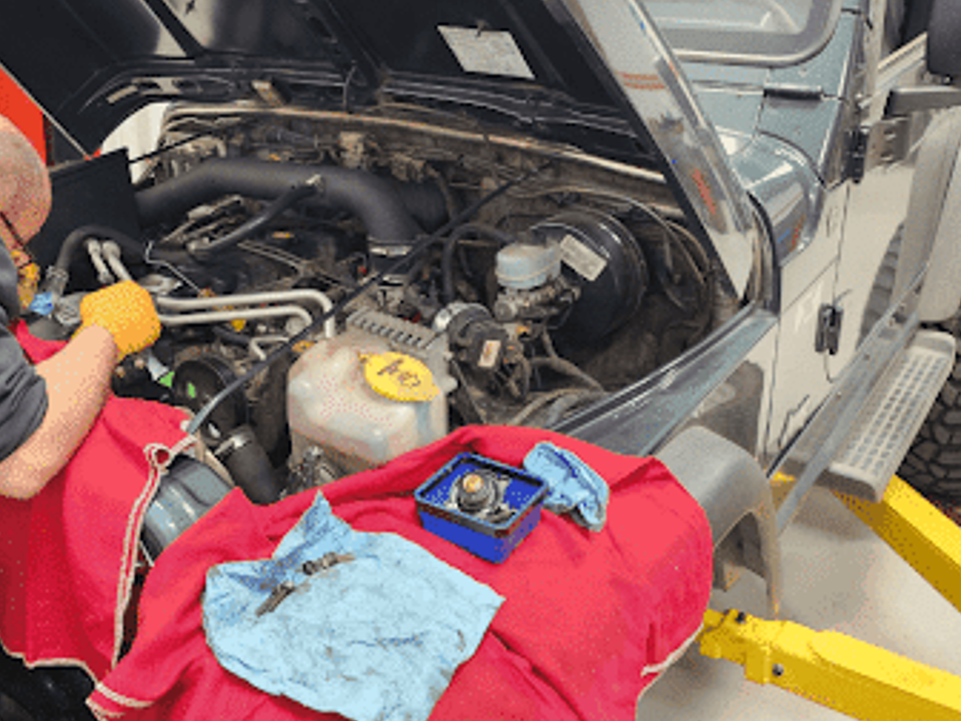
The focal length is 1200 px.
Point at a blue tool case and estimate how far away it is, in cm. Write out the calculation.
Position in the image: (481, 504)
Edge pixels: (416, 496), (541, 510)
Apparent size = √((541 - 416)² + (510 - 496)²) = 126 px
Real size ≈ 14.4 cm
Distance from the camera = focal length · real size / apparent size = 1200 · 14.4 / 126 = 137.1 cm
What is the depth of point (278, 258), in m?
2.430
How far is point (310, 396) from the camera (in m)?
1.800
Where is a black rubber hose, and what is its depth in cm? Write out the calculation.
Position in the image: (278, 181)
Edge pixels: (138, 193), (404, 204)
Apparent size = √((404 - 138)² + (204 - 193)²) = 266 px
Real size ≈ 55.0 cm
Distance from the camera = focal length · real size / apparent size = 1200 · 55.0 / 266 = 248.1 cm
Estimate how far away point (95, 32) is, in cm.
257.4
